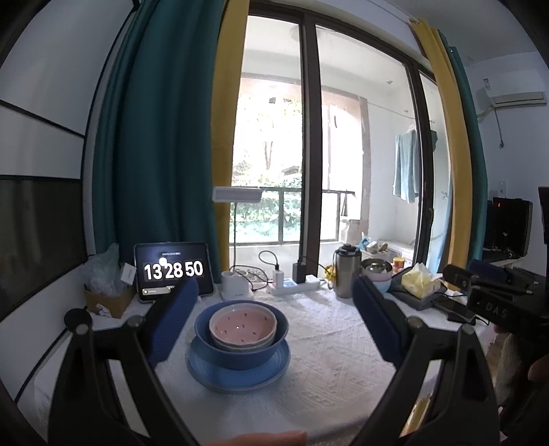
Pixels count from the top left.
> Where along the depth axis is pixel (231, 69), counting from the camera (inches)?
22.5 in or so.
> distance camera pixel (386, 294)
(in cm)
Around 62.4 cm.
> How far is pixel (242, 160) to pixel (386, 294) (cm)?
Around 124.5 cm, point to point.
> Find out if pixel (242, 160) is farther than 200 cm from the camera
No
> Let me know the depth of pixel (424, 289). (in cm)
About 49.8 cm.
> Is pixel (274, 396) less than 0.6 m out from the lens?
Yes
